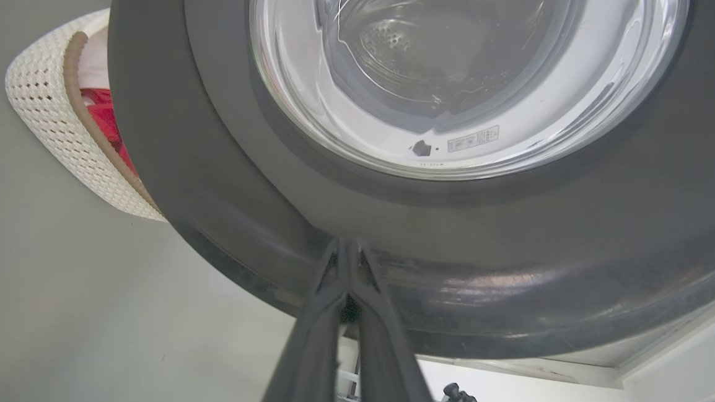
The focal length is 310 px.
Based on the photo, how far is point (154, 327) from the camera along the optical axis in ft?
1.69

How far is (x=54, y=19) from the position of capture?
34.5cm

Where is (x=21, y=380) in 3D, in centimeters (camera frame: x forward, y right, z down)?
(32.2, -39.7, 21.4)

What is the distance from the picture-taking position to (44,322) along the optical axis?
1.151 feet

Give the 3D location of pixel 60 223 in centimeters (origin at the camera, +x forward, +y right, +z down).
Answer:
(37.0, -38.9, 3.0)

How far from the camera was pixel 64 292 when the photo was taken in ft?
1.24

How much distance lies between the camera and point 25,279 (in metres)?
0.33

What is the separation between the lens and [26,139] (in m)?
0.33

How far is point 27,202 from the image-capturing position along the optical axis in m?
0.33

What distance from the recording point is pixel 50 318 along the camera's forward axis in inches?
14.12

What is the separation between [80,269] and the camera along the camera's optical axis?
1.306 ft

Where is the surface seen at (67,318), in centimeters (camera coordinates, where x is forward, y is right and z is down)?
(38.0, -38.9, 15.8)
